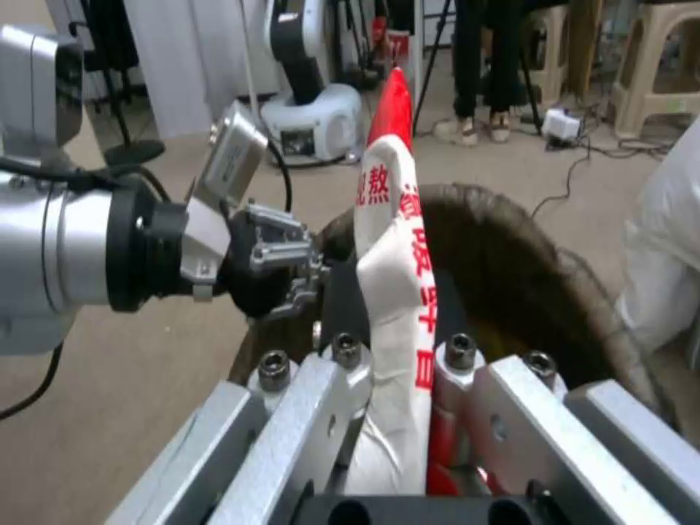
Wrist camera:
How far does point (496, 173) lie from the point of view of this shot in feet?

5 ft.

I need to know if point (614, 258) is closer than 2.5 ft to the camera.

No.

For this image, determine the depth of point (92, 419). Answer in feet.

3 ft.

